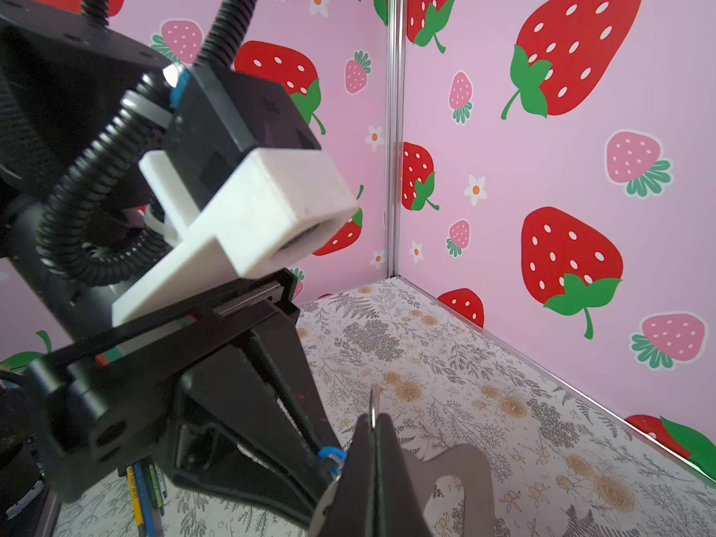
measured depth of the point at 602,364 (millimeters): 487
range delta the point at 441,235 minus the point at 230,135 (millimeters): 693
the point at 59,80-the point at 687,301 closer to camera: point at 59,80
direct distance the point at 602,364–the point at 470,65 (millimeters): 587
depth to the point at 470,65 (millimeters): 600
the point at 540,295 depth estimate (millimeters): 563
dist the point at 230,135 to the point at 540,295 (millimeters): 629
